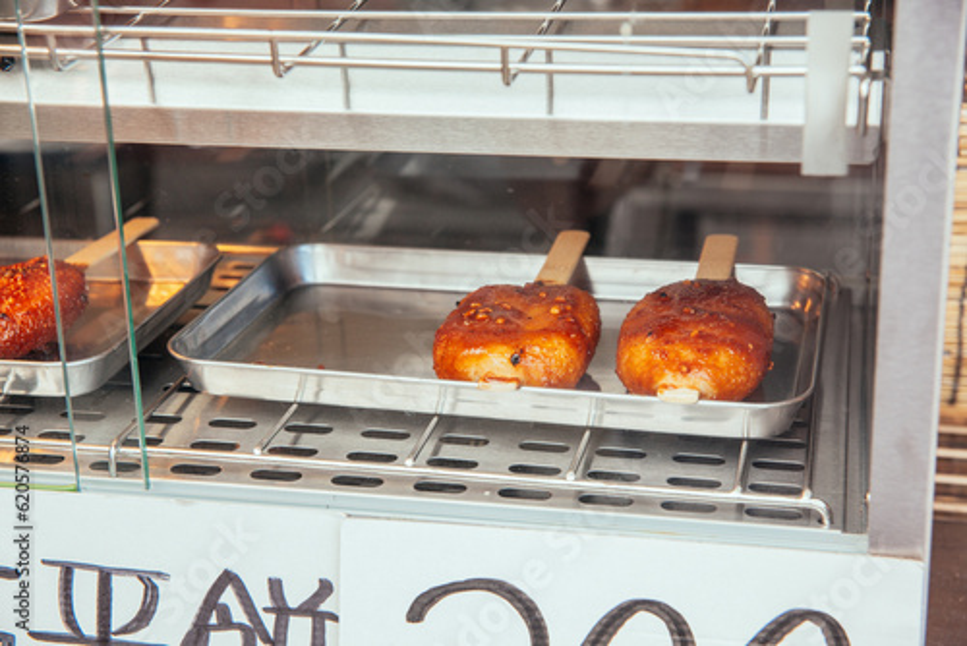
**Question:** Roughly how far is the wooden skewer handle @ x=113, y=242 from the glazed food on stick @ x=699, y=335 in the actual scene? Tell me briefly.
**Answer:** 23 centimetres

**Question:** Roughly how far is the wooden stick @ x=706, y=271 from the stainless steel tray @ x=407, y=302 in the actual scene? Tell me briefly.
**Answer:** 15 centimetres

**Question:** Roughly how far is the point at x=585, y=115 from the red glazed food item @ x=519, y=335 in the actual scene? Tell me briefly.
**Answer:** 11 centimetres

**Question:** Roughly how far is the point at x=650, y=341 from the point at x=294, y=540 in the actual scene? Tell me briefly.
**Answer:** 16 centimetres

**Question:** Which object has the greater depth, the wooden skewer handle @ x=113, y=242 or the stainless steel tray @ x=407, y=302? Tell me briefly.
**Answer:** The stainless steel tray.

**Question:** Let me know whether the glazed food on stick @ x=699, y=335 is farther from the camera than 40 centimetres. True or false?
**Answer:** true

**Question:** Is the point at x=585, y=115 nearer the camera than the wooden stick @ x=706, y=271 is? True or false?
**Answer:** true

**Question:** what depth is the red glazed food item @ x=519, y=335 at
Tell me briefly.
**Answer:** The red glazed food item @ x=519, y=335 sits about 69 centimetres away.

